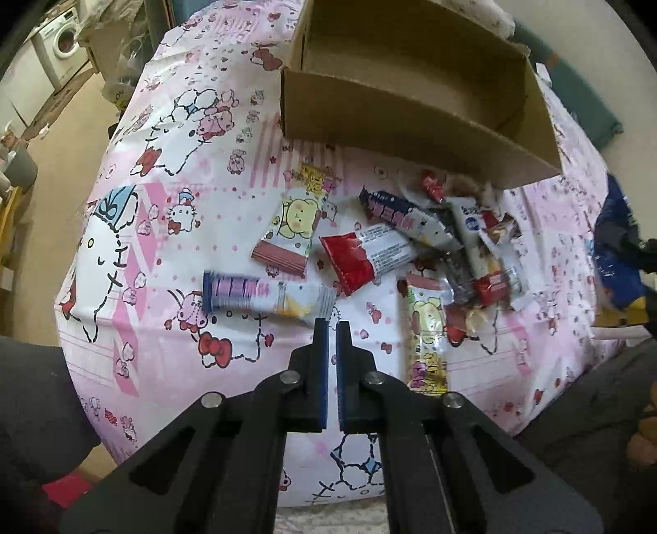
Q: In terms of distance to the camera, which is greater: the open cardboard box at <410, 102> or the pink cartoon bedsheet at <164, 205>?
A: the pink cartoon bedsheet
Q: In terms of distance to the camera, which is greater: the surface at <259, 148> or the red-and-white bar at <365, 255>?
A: the surface at <259, 148>
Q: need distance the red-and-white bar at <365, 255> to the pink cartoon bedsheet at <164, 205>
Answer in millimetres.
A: My estimate is 164 millimetres.
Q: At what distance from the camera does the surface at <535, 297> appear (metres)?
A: 0.209 metres or so.
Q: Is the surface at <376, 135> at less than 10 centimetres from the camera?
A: No.
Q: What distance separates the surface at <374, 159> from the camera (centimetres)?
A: Roughly 22.8 centimetres from the viewpoint.
